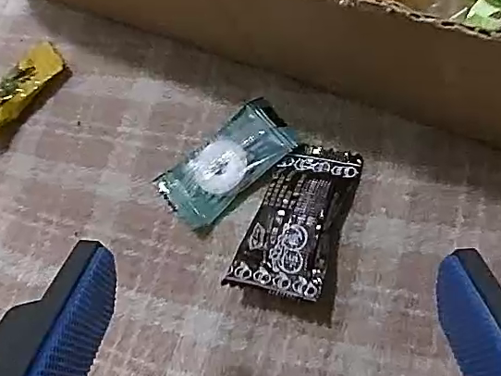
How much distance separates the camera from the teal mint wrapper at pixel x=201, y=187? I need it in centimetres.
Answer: Around 18.3 cm.
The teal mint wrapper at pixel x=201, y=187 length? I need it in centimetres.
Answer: Best guess, 4.6 cm.
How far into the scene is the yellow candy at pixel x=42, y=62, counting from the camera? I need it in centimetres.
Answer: 23.0 cm, roughly.
